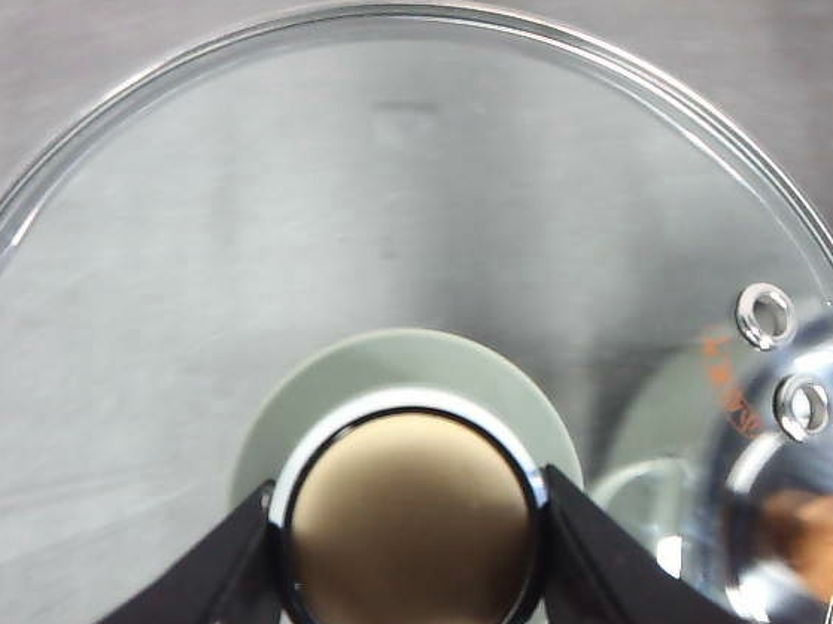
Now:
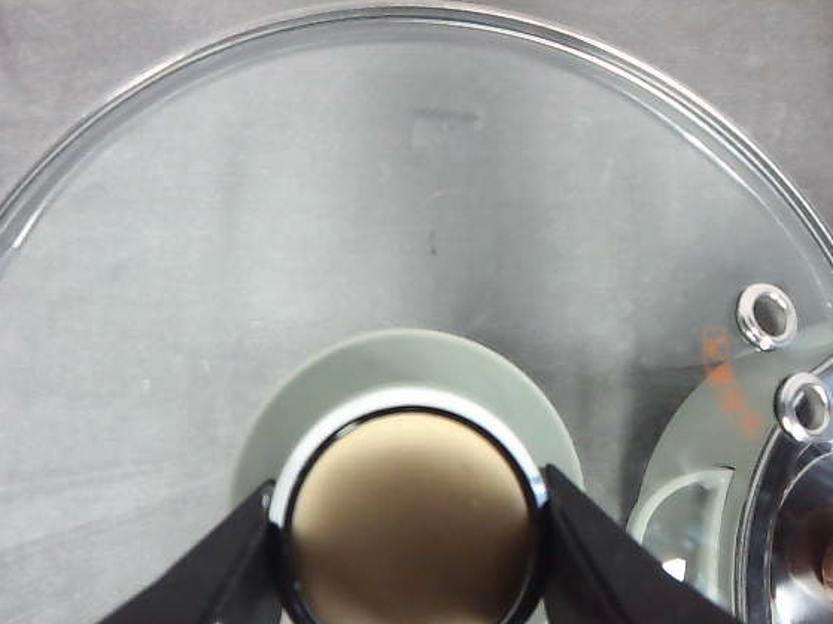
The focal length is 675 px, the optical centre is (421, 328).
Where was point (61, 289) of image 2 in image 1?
[21, 312]
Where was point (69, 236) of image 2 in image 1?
[26, 258]
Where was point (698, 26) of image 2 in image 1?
[644, 15]
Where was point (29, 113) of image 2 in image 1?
out of view
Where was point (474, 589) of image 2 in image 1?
moved
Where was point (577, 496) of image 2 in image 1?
on the gripper
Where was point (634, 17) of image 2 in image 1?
[580, 10]
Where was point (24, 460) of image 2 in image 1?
out of view
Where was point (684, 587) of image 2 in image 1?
on the gripper
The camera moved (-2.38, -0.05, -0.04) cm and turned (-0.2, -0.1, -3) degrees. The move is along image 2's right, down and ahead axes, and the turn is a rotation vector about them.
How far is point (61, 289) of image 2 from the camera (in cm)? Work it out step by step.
Same point in image 1: (21, 312)
Lens distortion: small
Corrected for the turn = (21, 312) rotated by (0.2, 0.1, 3) degrees = (24, 289)
Parallax in x = 24 - 61 = -37 px
Pixels from centre = 24 - 421 = -397 px
Depth = (focal length × move right - pixels from centre × move ahead) / parallax = (675 × (-2.38) - (-397) × (-0.04)) / (-37) = (-1606.5 - 15.88) / (-37) = -1622.38 / (-37) = 43.8 cm
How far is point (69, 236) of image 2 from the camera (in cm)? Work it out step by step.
Same point in image 1: (26, 258)
Lens distortion: small
Corrected for the turn = (26, 258) rotated by (0.2, 0.1, 3) degrees = (32, 235)
Parallax in x = 32 - 69 = -37 px
Pixels from centre = 32 - 421 = -389 px
Depth = (focal length × move right - pixels from centre × move ahead) / parallax = (675 × (-2.38) - (-389) × (-0.04)) / (-37) = (-1606.5 - 15.56) / (-37) = -1622.06 / (-37) = 43.8 cm
